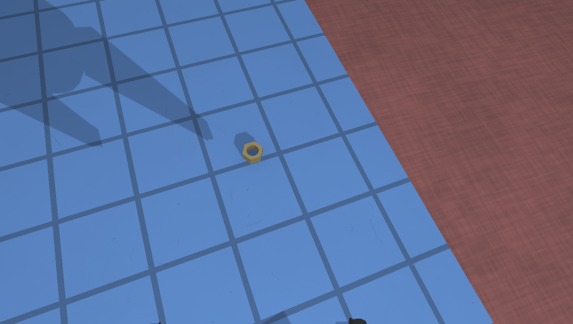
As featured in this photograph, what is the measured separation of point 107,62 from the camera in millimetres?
272

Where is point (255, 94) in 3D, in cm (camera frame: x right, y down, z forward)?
(-2.4, -5.2, 26.6)

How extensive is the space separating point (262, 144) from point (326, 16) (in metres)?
0.15

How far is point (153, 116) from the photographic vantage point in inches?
9.89

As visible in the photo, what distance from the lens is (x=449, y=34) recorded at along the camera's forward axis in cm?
31.0

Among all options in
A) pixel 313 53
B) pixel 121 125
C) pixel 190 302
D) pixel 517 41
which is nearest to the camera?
pixel 190 302

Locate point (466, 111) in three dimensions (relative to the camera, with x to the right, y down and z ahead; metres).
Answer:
(0.143, -0.041, 0.271)

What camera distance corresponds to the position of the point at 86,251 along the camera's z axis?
20.5cm

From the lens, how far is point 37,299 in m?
0.19

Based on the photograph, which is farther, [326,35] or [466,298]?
[326,35]

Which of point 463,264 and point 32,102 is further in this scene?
point 32,102

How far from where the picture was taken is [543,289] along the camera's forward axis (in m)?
0.21

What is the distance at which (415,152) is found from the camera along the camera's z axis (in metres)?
0.25

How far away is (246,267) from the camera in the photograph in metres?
0.21

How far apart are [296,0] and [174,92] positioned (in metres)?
0.15

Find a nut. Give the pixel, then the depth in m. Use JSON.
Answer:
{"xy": [252, 147], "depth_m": 0.240}

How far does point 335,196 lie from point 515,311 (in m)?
0.13

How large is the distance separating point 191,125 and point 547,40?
1.075 feet
